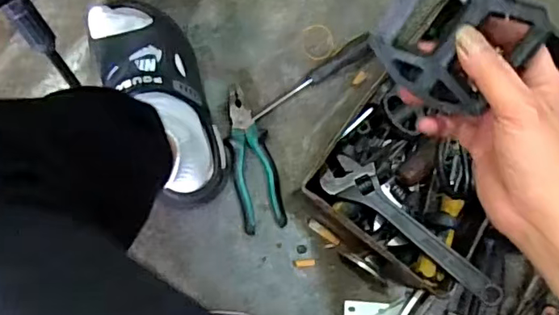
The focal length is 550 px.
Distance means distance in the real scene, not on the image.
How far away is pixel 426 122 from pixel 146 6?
1.450ft

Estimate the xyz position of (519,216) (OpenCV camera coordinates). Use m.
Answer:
(0.154, 0.038, 0.355)

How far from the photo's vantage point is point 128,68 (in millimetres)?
637

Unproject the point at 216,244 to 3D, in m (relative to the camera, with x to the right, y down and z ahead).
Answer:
(-0.081, 0.111, 0.703)

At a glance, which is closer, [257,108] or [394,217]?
[394,217]

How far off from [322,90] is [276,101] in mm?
64

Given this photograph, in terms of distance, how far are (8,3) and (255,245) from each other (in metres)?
0.394

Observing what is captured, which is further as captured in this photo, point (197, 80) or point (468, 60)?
point (197, 80)

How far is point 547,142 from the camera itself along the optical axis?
33.8 cm

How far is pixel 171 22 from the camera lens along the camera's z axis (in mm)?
703

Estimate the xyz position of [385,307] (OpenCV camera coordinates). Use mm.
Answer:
(138, 195, 715)

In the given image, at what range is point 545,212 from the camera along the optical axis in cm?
34.0

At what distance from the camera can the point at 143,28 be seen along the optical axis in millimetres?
684

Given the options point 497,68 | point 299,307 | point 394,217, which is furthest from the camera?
point 299,307

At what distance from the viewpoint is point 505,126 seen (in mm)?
347

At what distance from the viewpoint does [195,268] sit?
69.4 centimetres

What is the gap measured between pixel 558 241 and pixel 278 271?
42.1 centimetres

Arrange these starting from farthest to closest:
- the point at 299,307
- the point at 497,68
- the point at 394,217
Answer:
the point at 299,307 > the point at 394,217 > the point at 497,68

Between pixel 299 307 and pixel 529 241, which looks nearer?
pixel 529 241

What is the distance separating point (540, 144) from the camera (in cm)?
33.9

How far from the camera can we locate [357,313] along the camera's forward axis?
714mm

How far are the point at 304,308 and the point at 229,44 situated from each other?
0.364m

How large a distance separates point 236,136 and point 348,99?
161 millimetres
